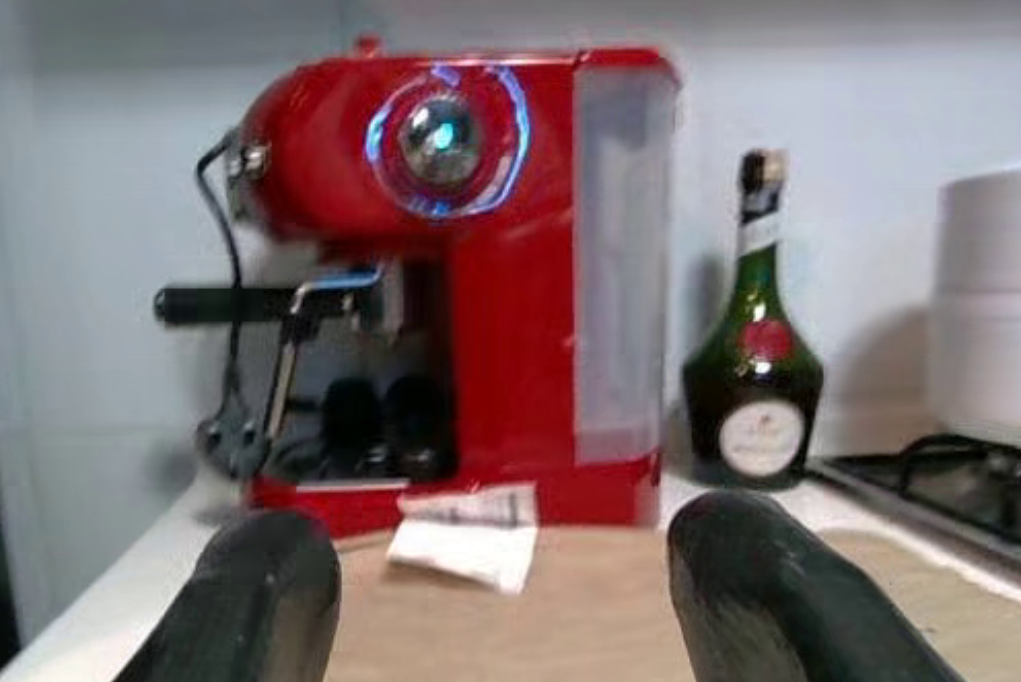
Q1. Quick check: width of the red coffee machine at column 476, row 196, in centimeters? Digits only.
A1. 29.0

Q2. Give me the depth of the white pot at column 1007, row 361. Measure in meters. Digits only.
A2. 0.492

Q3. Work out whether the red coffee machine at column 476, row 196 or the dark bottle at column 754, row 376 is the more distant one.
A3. dark bottle

